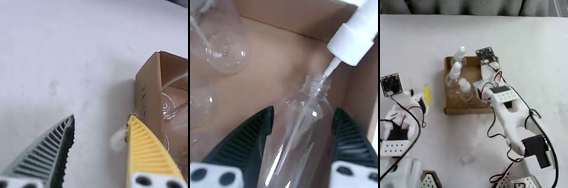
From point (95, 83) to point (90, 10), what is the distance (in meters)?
0.15

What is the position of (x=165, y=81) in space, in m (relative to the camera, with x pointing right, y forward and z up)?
(0.097, 0.245, 0.017)

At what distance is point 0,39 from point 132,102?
19.7cm

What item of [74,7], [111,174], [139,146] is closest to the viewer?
[139,146]

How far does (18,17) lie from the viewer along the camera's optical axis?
0.27 m

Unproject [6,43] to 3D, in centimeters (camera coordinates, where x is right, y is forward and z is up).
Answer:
(-11.9, 23.8, 6.8)

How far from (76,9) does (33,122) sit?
0.692 ft

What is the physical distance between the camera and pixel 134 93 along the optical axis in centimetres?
23.7

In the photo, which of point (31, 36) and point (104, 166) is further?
point (31, 36)

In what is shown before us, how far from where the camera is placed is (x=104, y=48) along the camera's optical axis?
0.27 m

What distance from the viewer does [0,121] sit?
18.6 centimetres

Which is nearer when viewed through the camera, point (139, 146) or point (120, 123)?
point (139, 146)

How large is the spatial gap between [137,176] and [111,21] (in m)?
0.27

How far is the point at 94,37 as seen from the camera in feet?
0.90

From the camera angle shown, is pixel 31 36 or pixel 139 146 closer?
pixel 139 146

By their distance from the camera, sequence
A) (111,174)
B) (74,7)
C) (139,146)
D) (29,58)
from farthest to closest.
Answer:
(74,7) > (29,58) > (111,174) > (139,146)

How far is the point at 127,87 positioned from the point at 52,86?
0.10 metres

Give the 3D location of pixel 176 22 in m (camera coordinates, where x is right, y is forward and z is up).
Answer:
(0.150, 0.329, 0.131)

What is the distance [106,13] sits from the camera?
0.31m

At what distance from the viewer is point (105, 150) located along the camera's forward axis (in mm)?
191

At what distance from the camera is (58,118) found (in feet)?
0.65

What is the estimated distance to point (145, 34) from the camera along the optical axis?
0.30m

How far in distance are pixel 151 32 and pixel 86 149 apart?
228 millimetres
